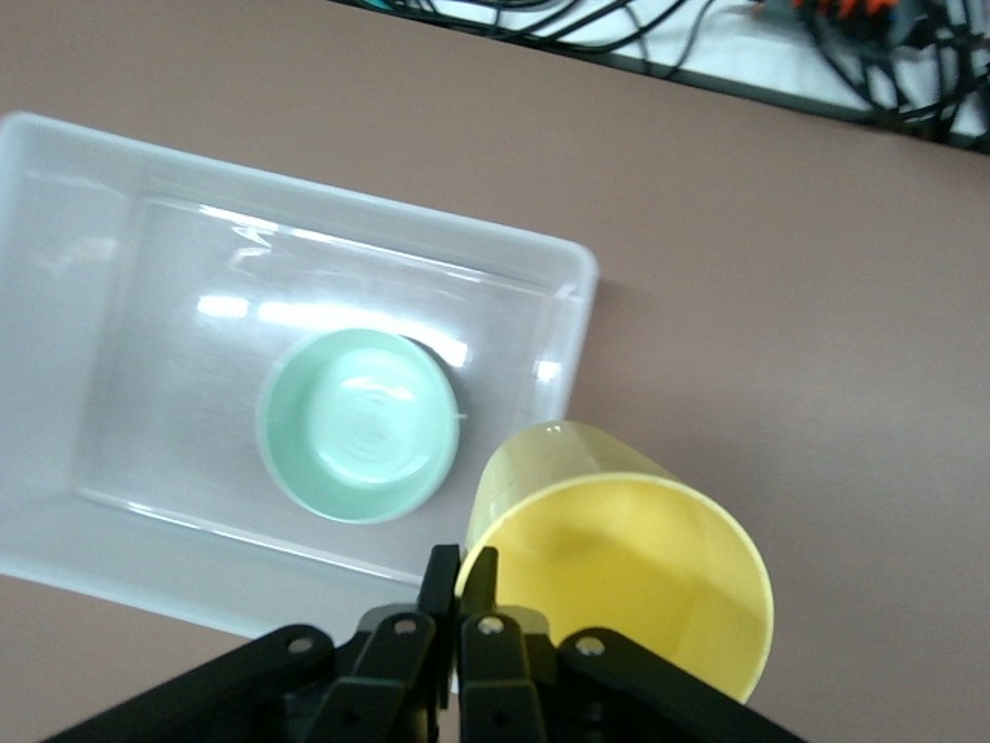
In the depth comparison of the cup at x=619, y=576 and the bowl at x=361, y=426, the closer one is the cup.
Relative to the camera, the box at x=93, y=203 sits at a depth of 37.9 cm.
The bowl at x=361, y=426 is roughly 13.5 cm across.
